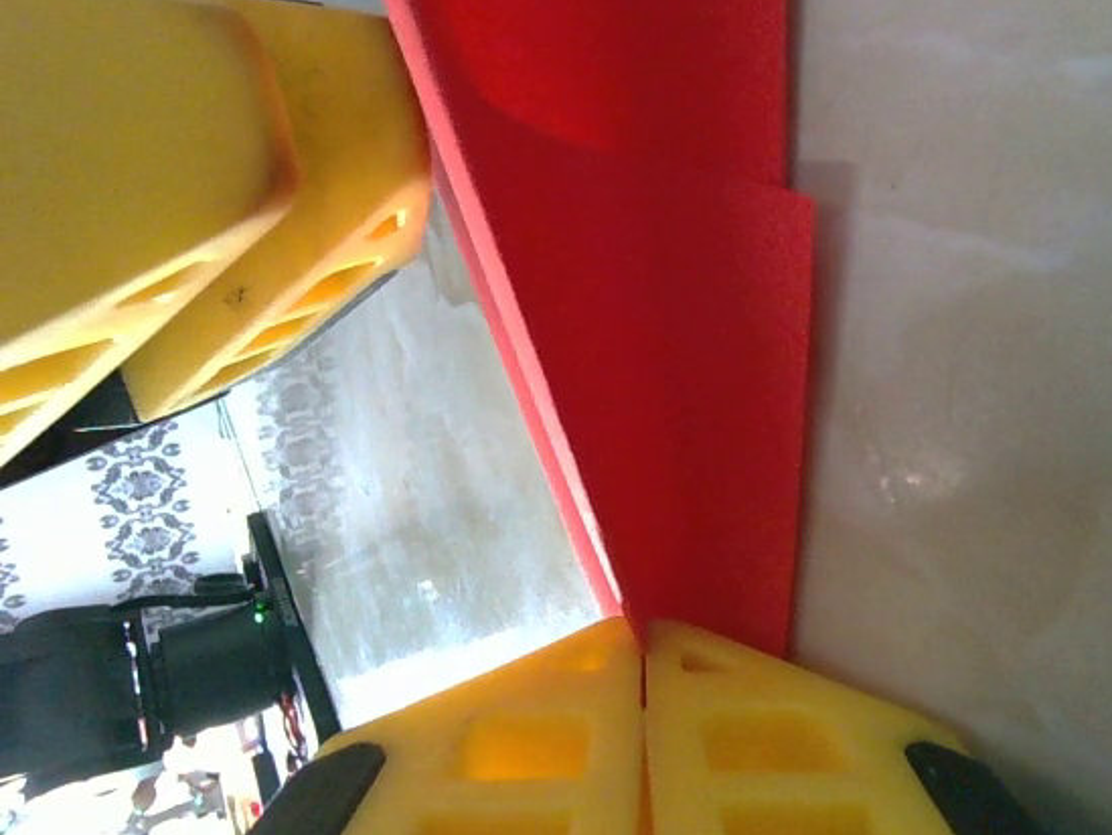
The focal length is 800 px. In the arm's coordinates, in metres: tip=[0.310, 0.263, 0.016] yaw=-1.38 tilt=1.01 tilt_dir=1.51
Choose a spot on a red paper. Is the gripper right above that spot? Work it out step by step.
Red paper: pixel (649, 270)
Going straight down, the gripper lands at: (707, 639)
Error right in the picture ~ 0.004 m
Error up in the picture ~ 0.047 m
Picture right, in the arm's axes = (cos(yaw), sin(yaw)) = (cos(-1.38), sin(-1.38)) = (0.190, -0.982)
Picture up, in the arm's axes = (-sin(yaw), cos(yaw)) = (0.982, 0.190)
Move = error right * picture right + error up * picture up = 0.004 * (0.190, -0.982) + 0.047 * (0.982, 0.190) = (0.047, 0.005) m
Goal = tip + move = (0.310, 0.263) + (0.047, 0.005) = (0.357, 0.268) m
Length of the move = sqrt(0.047**2 + 0.005**2) = 0.047 m
Lined up (within 0.02 m)? 0.047 >= 0.02, so no
